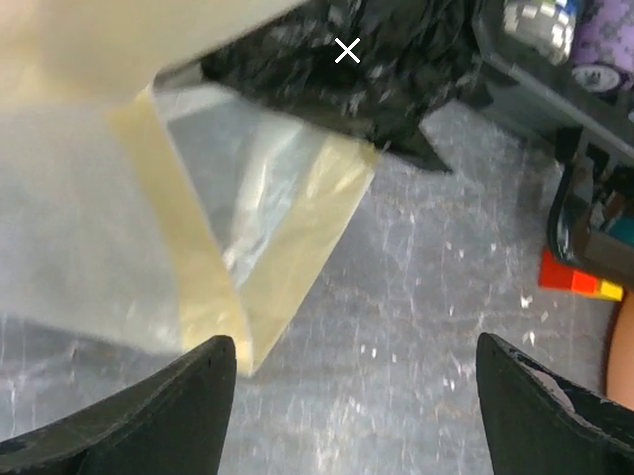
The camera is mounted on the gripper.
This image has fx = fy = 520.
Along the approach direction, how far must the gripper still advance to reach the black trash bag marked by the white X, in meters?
Still 0.102 m.

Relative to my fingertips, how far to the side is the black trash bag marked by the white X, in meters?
Looks like 0.002 m to the left.

